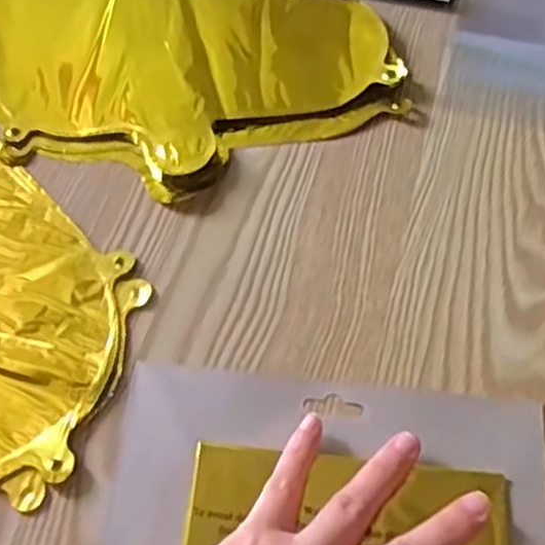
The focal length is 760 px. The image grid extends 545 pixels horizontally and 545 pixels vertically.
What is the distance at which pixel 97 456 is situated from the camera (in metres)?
0.366

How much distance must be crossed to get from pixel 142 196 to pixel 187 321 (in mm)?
85

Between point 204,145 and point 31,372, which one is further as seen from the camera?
point 204,145

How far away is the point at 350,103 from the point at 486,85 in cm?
8.9

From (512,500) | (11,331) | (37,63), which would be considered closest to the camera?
(512,500)

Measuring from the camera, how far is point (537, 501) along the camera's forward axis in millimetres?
353

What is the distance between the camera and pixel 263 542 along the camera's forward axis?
32.6 cm

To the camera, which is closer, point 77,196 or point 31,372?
point 31,372

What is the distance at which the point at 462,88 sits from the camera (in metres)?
0.471

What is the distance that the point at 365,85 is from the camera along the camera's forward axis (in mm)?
465

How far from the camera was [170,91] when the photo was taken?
0.466 m

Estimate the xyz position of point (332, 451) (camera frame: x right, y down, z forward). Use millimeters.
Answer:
(27, 82, 365)

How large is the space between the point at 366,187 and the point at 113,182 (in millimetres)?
148

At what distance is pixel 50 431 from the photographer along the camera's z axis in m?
0.367

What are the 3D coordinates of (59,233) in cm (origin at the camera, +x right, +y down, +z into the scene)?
(-12.0, -2.2, 42.2)

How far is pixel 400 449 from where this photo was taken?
1.148 ft

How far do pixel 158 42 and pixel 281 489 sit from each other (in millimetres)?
299

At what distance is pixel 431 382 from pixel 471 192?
0.116 m

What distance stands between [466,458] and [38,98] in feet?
1.067

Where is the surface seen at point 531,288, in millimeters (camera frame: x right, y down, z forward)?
(134, 7, 403)

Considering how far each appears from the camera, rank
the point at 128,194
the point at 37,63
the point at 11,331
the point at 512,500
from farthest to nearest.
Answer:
the point at 37,63
the point at 128,194
the point at 11,331
the point at 512,500

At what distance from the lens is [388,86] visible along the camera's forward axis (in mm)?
466

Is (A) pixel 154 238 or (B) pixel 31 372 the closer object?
(B) pixel 31 372
